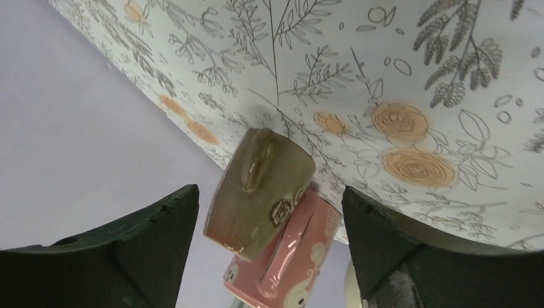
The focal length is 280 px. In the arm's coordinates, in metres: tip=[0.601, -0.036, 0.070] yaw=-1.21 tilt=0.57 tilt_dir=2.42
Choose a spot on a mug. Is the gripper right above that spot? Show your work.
Mug: at (271, 168)
Where the gripper would land: (311, 121)
Offset right in the picture ≈ -0.014 m
Offset up in the picture ≈ -0.033 m
Picture right, in the arm's axes = (cos(yaw), sin(yaw)) = (cos(-1.21), sin(-1.21)) = (0.353, -0.936)
Picture up, in the arm's axes = (-sin(yaw), cos(yaw)) = (0.936, 0.353)
Move = offset right × picture right + offset up × picture up = -0.014 × (0.353, -0.936) + (-0.033) × (0.936, 0.353) = (-0.036, 0.001) m
Target = tip + move = (0.601, -0.036) + (-0.036, 0.001) = (0.565, -0.035) m
Length of the move = √((-0.036)² + 0.001²) = 0.036 m
Lined up (within 0.02 m)? 0.036 ≥ 0.02, so no
